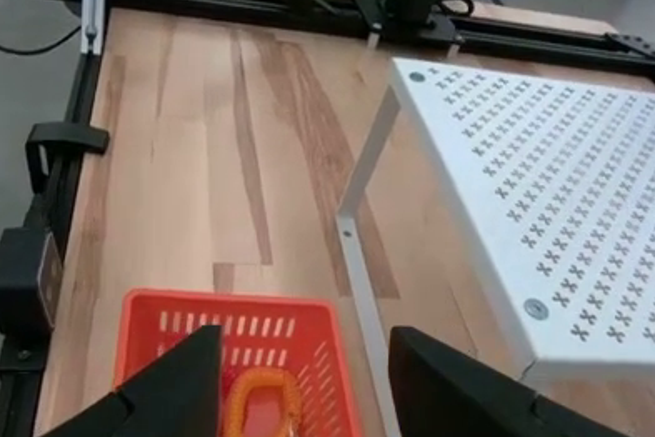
Tell me how far into the scene the slotted orange plastic tray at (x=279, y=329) sits, measured from the camera. A rough figure will do.
about 300 millimeters
